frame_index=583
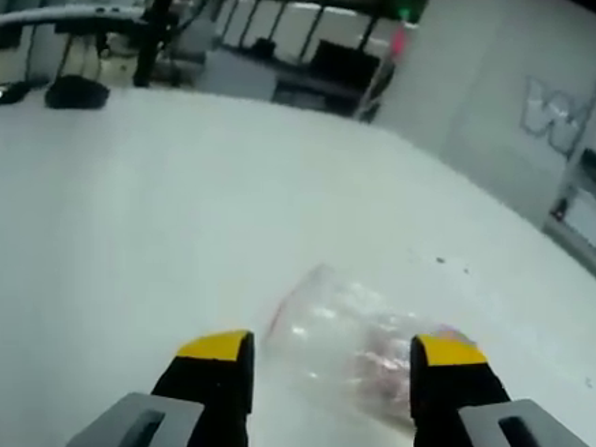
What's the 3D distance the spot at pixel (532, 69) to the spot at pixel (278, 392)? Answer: 2.75 metres
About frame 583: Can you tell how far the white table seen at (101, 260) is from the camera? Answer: 0.13 metres
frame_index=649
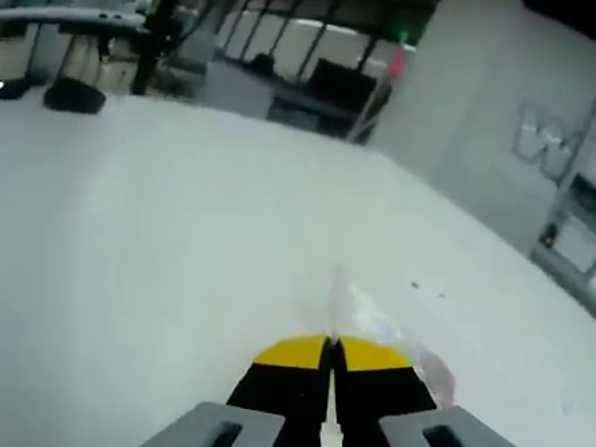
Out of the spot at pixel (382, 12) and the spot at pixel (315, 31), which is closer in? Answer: The spot at pixel (382, 12)
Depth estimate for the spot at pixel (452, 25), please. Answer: 1.87 metres
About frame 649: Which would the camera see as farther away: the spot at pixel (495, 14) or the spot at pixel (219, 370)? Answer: The spot at pixel (495, 14)
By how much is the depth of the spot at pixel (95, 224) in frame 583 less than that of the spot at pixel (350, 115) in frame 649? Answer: 2.24 metres
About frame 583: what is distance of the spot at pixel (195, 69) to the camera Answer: 2.50 metres
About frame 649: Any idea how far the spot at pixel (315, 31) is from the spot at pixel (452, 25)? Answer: 2.28 metres
